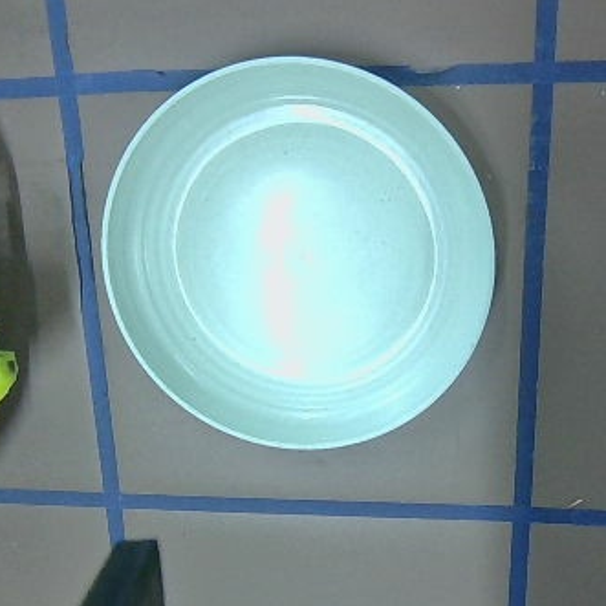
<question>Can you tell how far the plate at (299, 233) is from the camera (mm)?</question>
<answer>Around 439 mm.</answer>
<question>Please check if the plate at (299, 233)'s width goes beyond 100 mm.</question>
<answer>yes</answer>
